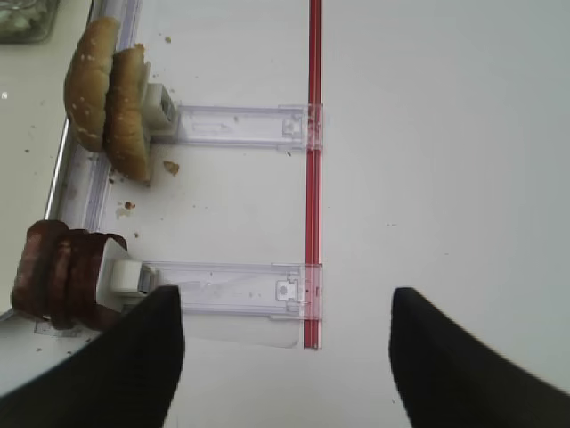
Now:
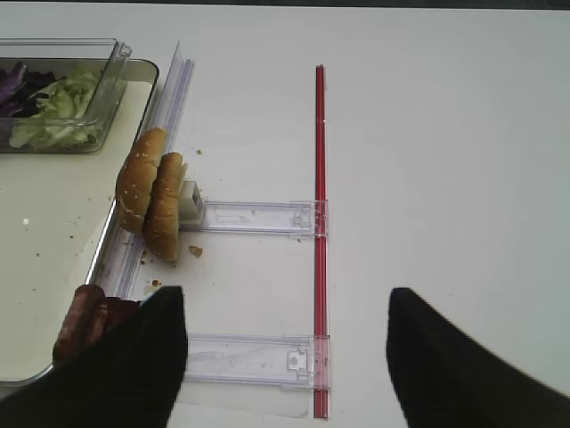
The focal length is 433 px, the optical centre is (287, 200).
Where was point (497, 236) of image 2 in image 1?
[516, 147]
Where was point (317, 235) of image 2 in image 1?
[310, 148]
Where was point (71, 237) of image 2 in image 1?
[27, 151]
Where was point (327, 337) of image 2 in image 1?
[319, 265]
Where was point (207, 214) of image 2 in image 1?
[182, 122]
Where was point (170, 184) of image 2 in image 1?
[129, 93]
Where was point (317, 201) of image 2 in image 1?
[311, 106]
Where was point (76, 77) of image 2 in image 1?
out of view
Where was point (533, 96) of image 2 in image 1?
out of view
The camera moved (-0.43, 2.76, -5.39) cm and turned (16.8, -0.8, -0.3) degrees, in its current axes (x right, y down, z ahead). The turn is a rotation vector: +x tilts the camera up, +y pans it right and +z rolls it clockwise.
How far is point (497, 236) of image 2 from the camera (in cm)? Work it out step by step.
Same point in image 1: (516, 147)
Lens distortion: small
With the camera's turn undone = (516, 147) rotated by (-16.8, 0.8, 0.3) degrees = (526, 276)
Disparity in y = 276 - 236 = 40 px
Pixels from centre = 276 - 200 = 76 px
Depth = (focal length * move down - pixels from centre * move ahead) / disparity = (433 * 2.76 - 76 * (-5.39)) / 40 = (1195.08 - (-409.64)) / 40 = 1604.72 / 40 = 40.1 cm
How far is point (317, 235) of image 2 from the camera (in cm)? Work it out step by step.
Same point in image 1: (310, 148)
Lens distortion: small
With the camera's turn undone = (310, 148) rotated by (-16.8, 0.8, 0.3) degrees = (316, 276)
Disparity in y = 276 - 235 = 41 px
Pixels from centre = 276 - 200 = 76 px
Depth = (focal length * move down - pixels from centre * move ahead) / disparity = (433 * 2.76 - 76 * (-5.39)) / 41 = (1195.08 - (-409.64)) / 41 = 1604.72 / 41 = 39.1 cm
